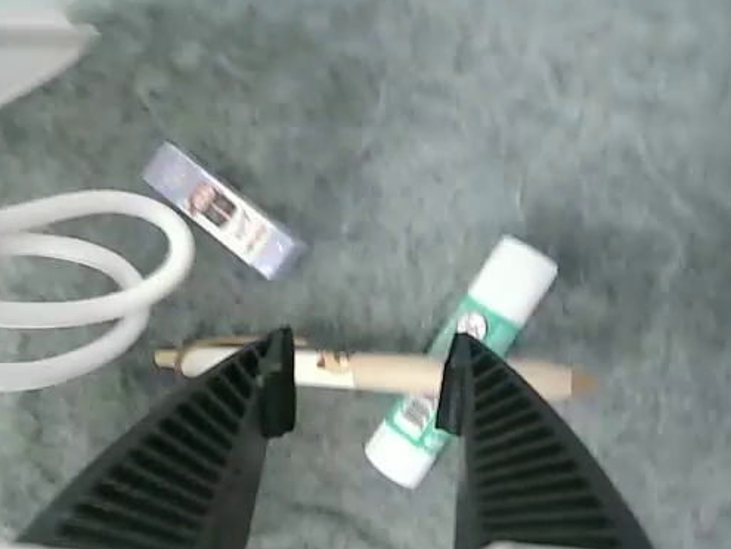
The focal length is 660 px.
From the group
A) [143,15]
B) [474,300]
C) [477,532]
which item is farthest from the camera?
[143,15]

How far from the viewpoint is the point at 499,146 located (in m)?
0.221

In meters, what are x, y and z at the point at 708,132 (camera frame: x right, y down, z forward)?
(0.106, -0.044, 0.208)

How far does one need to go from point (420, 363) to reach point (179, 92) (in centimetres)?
13.8

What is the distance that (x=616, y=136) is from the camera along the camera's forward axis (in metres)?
0.214

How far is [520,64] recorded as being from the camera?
22.3 centimetres

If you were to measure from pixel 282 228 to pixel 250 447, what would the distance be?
0.119 metres

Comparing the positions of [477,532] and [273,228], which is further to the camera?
[273,228]

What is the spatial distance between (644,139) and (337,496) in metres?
0.152

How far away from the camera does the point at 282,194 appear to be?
9.25 inches

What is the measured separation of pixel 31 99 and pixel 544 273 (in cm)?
20.8

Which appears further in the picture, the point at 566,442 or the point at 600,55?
the point at 600,55

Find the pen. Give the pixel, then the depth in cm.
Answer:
(353,369), 20.3 cm

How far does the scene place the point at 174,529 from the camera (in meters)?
0.085

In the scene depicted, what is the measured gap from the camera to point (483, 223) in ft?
0.721

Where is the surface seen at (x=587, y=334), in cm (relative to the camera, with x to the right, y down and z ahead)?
(6.9, 1.8, 21.0)

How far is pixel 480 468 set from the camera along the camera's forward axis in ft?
0.317

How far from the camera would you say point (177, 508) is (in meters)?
0.089
